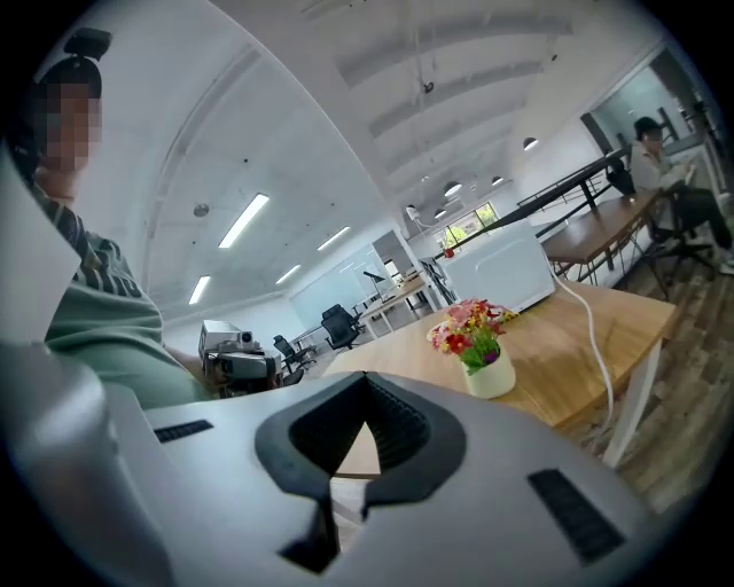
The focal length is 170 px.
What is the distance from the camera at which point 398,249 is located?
6055 millimetres

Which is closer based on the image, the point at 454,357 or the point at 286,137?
the point at 454,357

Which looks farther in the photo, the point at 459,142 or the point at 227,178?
the point at 459,142

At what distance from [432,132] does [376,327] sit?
5293mm

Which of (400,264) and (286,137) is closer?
(286,137)

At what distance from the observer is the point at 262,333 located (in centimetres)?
529.1

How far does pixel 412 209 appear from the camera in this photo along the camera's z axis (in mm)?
1221

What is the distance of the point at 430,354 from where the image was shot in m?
0.567

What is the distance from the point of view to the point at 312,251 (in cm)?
648.3

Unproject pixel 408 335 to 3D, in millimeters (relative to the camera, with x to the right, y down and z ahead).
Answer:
(202, 237, 835)

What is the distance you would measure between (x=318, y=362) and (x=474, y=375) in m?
4.672

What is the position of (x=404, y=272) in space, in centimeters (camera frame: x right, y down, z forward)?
(127.8, -57.2, 607.2)

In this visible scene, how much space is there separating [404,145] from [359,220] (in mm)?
3028

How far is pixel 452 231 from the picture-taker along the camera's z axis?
20.854 ft

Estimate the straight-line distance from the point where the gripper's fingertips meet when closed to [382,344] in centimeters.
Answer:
84.2

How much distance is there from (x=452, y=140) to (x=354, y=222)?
4.112m

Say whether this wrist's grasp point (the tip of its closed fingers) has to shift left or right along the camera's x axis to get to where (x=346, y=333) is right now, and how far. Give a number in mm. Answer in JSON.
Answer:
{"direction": "left", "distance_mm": 418}

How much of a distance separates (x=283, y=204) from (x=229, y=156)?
1822mm

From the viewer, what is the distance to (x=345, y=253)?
6.249 m

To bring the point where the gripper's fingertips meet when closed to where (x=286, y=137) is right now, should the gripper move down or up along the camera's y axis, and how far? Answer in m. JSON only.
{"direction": "up", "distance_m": 2.392}

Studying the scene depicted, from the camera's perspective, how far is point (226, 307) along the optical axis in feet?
14.797

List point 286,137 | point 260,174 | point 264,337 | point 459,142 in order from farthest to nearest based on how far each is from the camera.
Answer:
point 264,337 → point 459,142 → point 260,174 → point 286,137

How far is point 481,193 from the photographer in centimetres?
573.1

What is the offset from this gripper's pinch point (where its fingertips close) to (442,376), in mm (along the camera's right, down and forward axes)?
(212, 193, 321)

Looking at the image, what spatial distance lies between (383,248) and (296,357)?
14.836 feet

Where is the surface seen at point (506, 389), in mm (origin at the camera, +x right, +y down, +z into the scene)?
(266, 195, 252)

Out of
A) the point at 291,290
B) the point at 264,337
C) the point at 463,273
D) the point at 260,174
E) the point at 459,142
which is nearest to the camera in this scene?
the point at 463,273
